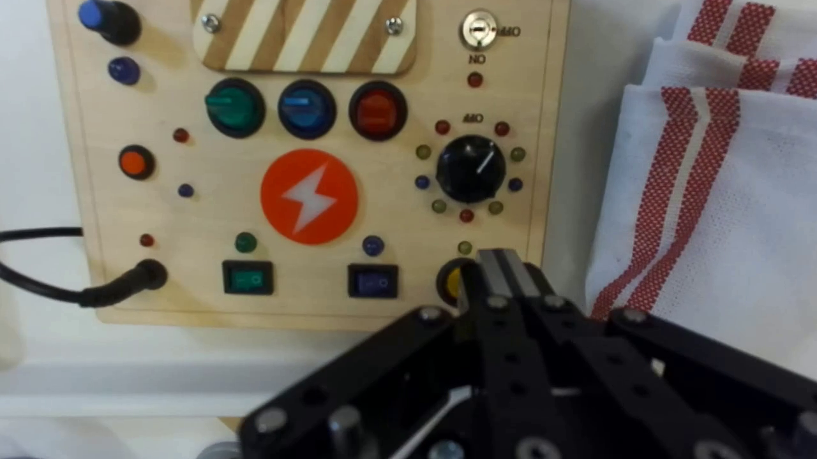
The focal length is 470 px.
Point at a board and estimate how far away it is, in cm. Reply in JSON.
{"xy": [306, 275], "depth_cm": 20.0}
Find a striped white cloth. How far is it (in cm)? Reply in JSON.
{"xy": [753, 223], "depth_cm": 16.1}
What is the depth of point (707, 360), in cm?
10.5
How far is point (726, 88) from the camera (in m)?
0.170
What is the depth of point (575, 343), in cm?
10.4
